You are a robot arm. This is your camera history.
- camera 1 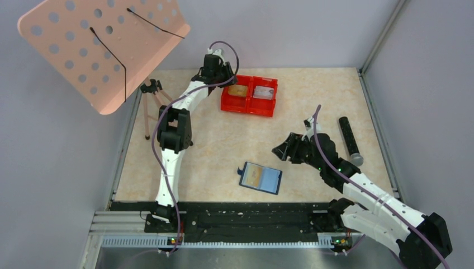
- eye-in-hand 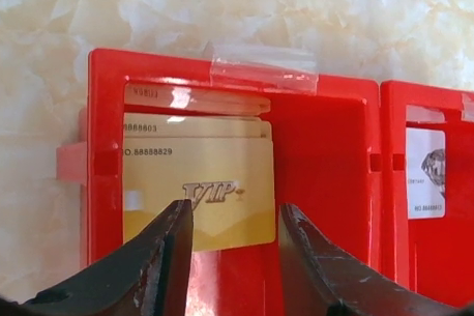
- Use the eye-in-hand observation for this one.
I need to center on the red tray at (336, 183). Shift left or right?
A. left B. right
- B
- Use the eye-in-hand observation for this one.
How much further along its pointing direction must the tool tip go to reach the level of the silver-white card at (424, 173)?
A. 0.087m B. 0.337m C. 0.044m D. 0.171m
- A
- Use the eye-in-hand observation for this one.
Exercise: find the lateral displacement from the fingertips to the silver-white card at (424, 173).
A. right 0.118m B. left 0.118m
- A
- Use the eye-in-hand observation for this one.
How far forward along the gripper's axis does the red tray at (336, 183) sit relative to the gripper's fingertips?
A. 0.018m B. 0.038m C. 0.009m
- B
